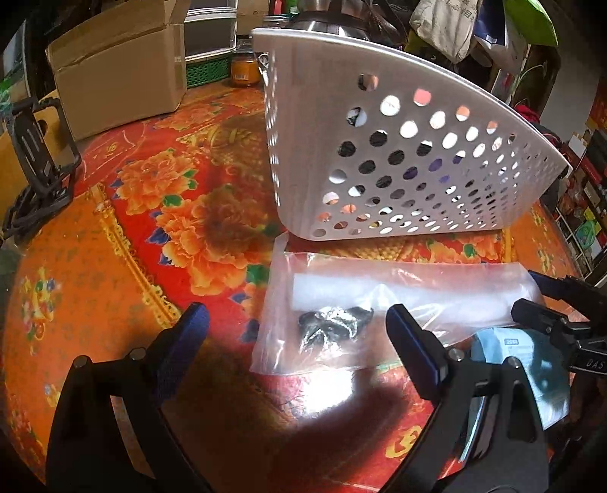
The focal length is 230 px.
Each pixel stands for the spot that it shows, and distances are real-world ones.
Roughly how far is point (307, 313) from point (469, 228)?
0.531 ft

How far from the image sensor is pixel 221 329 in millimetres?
120

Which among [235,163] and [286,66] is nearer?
[286,66]

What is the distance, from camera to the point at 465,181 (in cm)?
10.5

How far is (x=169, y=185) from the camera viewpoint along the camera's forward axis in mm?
185

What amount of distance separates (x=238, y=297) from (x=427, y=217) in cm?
13.2

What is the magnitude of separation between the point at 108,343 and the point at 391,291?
7.40 inches

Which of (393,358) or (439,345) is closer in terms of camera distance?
(439,345)

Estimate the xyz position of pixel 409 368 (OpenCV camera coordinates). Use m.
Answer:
(0.047, 0.054, 0.079)

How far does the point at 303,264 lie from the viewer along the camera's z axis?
0.491 ft

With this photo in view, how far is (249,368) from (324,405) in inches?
1.76

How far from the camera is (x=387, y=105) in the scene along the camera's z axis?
0.07m

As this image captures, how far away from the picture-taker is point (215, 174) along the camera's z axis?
19.7 cm

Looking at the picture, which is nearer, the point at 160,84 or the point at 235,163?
the point at 235,163

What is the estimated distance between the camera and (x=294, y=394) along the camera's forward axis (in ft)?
0.34

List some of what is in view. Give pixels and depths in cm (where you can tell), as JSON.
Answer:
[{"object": "clear plastic bag", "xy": [437, 288]}, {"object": "orange jar", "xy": [246, 72], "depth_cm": 33.2}, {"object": "black stand", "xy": [37, 159]}, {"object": "white perforated basket", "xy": [310, 125], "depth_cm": 8.0}, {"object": "cardboard box", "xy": [114, 72]}]

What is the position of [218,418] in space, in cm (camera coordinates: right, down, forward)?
(-4.0, 9.2, 8.9)

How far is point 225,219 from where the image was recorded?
6.57 inches
